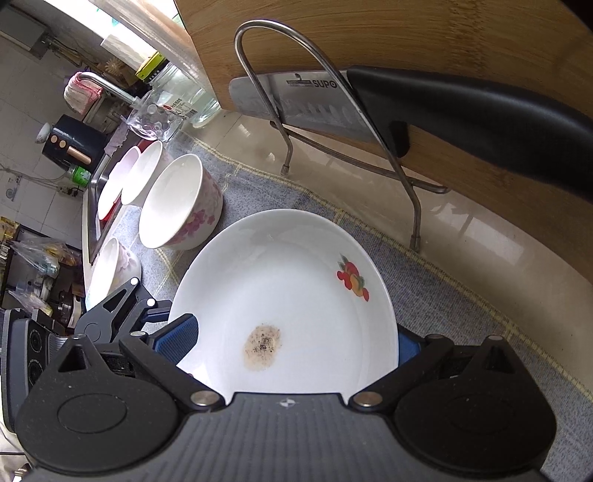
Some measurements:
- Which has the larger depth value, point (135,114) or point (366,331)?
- Point (135,114)
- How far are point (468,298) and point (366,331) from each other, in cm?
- 7.5 cm
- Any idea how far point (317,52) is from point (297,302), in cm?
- 13.2 cm
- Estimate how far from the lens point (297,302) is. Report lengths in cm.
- 16.1 cm
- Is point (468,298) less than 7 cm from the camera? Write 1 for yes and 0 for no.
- 0
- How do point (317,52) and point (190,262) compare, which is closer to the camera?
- Point (317,52)
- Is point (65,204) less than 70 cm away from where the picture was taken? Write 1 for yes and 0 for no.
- 0
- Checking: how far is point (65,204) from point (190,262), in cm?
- 202.3 cm
